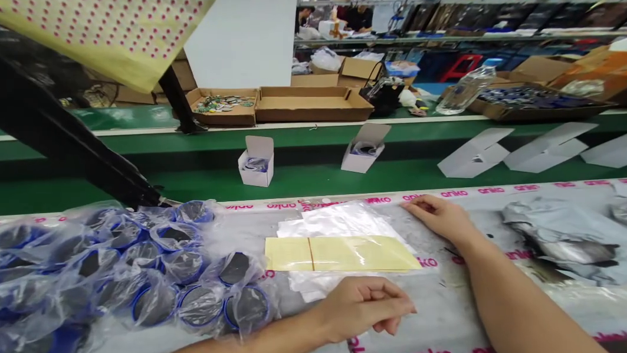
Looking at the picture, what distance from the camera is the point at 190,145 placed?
1.990ft

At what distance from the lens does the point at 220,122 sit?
24.19 inches

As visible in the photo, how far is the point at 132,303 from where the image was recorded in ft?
0.596

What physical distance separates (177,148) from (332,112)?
0.589 meters

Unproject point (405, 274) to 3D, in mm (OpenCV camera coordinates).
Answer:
(152, 224, 345)

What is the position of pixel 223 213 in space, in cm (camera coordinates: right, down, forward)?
(-18.5, 10.2, 34.6)

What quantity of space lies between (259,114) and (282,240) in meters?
0.583

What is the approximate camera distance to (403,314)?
0.225 m

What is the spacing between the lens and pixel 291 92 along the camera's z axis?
87.9cm

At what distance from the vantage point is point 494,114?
87.1cm

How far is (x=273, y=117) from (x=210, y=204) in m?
0.508

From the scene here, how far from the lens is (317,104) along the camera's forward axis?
2.378ft

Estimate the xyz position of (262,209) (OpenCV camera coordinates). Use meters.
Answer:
(-0.111, 0.094, 0.381)

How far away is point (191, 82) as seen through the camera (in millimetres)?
1404

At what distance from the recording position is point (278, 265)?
0.985 ft

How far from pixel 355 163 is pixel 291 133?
0.937ft

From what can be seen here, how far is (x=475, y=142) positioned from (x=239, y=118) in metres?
0.663
